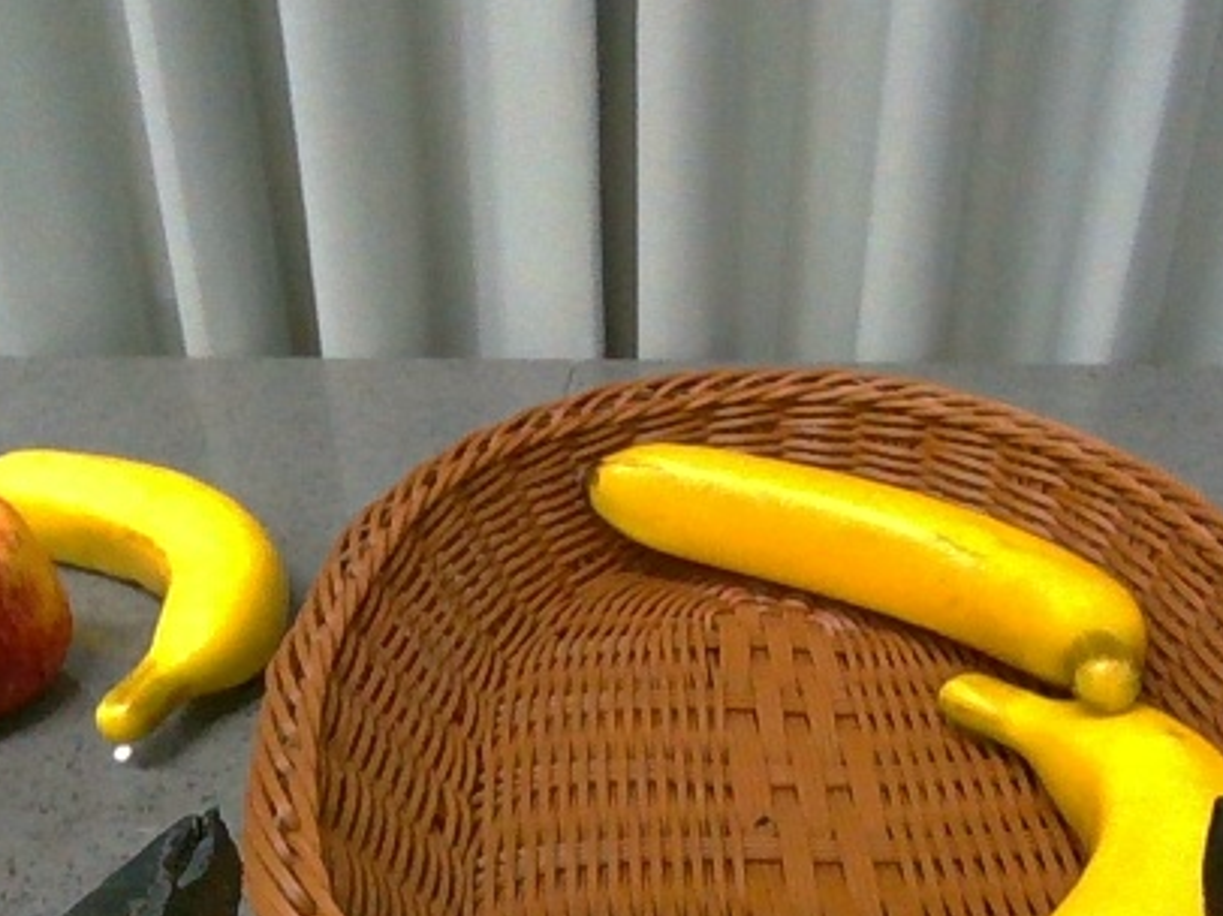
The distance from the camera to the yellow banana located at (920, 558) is 0.371 m.
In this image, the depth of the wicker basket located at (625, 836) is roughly 0.315 m.
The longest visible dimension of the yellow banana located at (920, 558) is 0.180 m.
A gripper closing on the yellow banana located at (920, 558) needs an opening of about 0.039 m.
